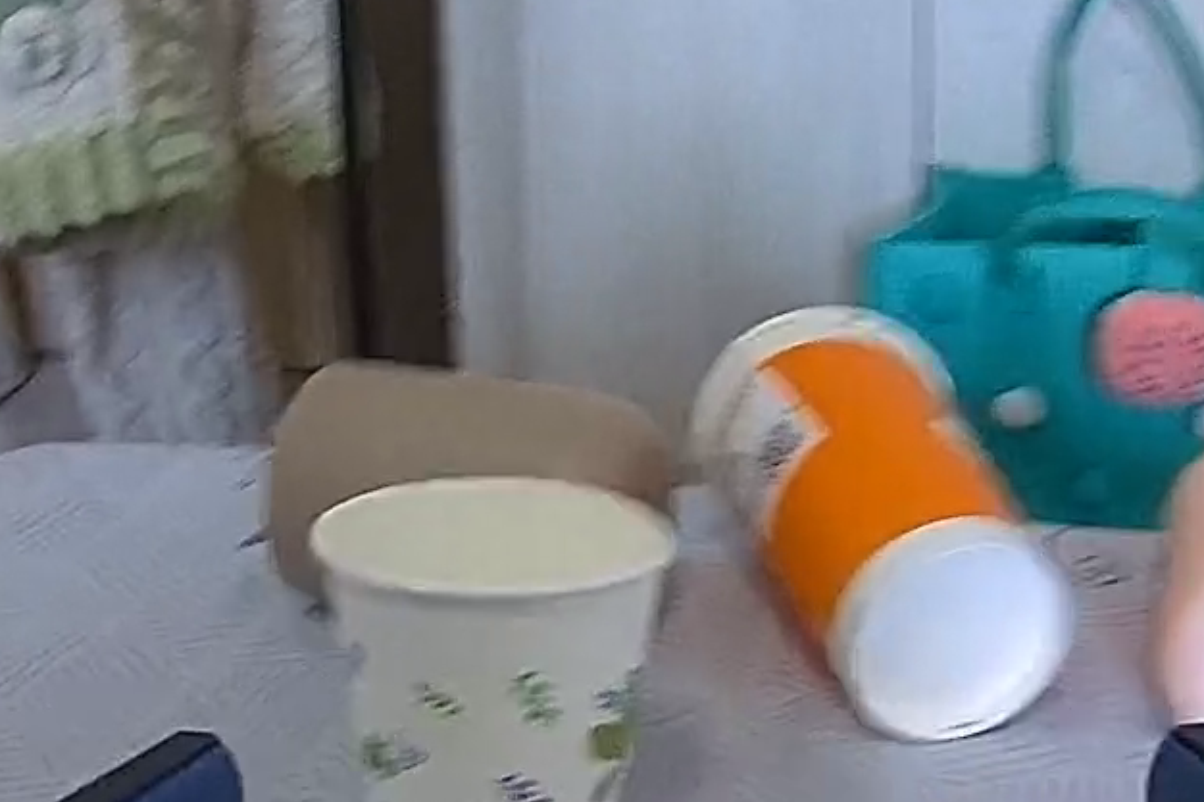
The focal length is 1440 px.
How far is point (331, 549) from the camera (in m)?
0.29
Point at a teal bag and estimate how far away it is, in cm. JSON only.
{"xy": [1114, 333], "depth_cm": 78.5}
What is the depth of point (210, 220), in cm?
93.5
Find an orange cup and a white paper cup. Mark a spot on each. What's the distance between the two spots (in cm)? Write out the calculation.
Orange cup: at (826, 420), depth ≈ 40.3 cm
White paper cup: at (495, 610), depth ≈ 26.1 cm
Difference across the image ≈ 8.2 cm
Depth difference = 40.3 - 26.1 = 14.2 cm
Distance = sqrt(difference across the image^2 + depth difference^2) = sqrt(8.2^2 + 14.2^2) = 16.4 cm
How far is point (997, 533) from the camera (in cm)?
34.7
